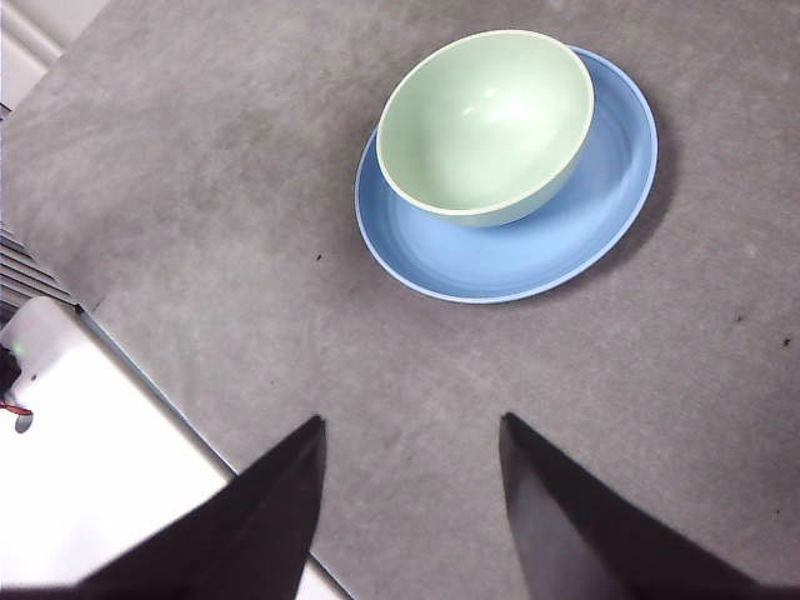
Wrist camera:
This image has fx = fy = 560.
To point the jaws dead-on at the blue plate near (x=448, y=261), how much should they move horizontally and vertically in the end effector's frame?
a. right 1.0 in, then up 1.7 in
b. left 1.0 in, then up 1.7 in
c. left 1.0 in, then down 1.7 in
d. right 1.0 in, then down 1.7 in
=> d. right 1.0 in, then down 1.7 in
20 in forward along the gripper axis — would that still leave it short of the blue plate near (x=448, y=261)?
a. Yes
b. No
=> b. No
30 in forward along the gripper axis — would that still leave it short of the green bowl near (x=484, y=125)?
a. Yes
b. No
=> b. No
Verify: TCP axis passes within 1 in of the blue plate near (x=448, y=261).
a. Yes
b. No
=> b. No
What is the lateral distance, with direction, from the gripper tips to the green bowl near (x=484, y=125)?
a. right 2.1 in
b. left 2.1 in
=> a. right 2.1 in
